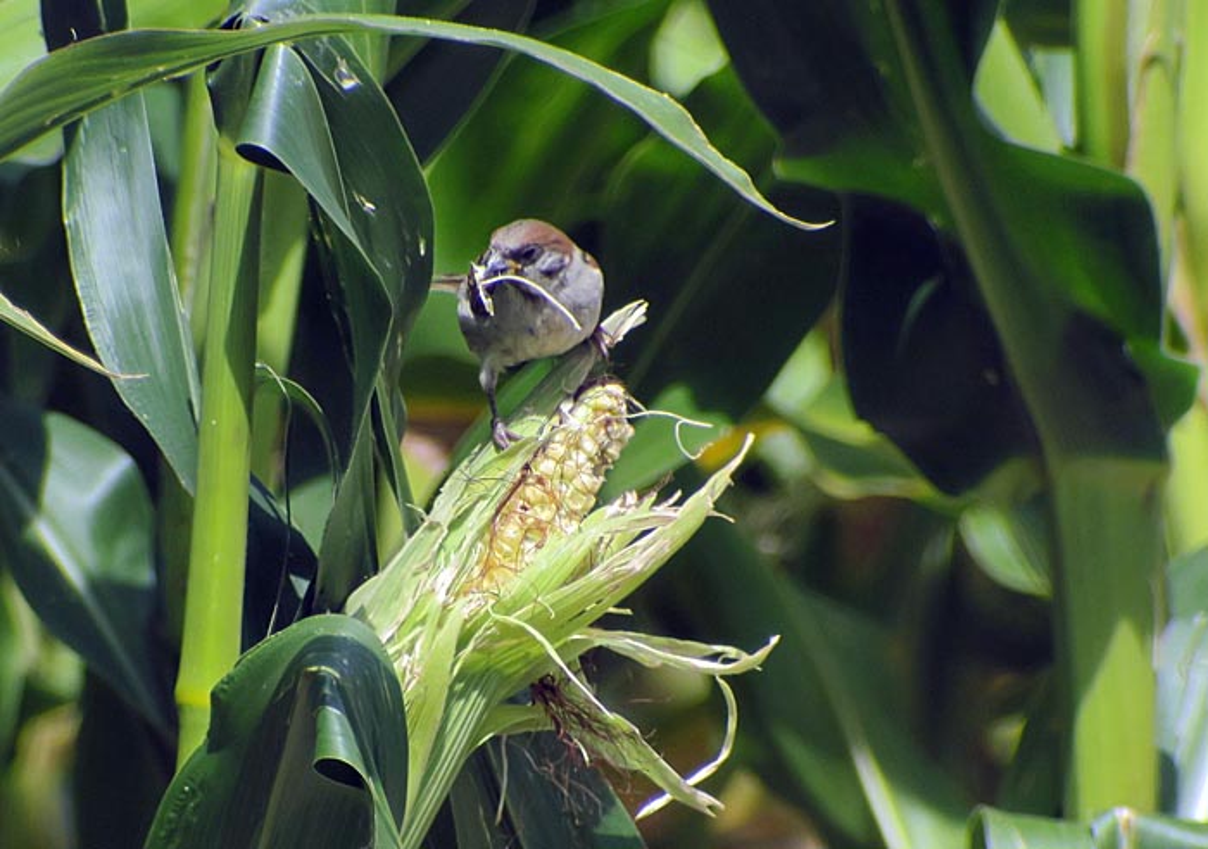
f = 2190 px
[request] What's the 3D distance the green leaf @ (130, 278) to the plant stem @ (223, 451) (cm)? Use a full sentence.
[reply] Measured point to point, the green leaf @ (130, 278) and the plant stem @ (223, 451) are 10.5 cm apart.
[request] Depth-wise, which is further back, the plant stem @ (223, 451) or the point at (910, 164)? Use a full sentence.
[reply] Between the plant stem @ (223, 451) and the point at (910, 164), the object deeper in the scene is the point at (910, 164).
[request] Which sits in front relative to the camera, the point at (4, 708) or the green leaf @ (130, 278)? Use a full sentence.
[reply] Between the point at (4, 708) and the green leaf @ (130, 278), the lens is nearest to the green leaf @ (130, 278).
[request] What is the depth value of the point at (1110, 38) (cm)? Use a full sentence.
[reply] The point at (1110, 38) has a depth from the camera of 115.2 cm.
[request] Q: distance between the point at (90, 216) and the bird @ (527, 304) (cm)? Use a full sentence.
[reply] The Euclidean distance from the point at (90, 216) to the bird @ (527, 304) measures 20.2 cm.
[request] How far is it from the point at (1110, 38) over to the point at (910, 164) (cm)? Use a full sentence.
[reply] The vector from the point at (1110, 38) to the point at (910, 164) has a length of 12.5 cm.
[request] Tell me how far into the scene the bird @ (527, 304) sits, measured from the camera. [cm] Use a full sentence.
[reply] The bird @ (527, 304) is at a depth of 101.9 cm.
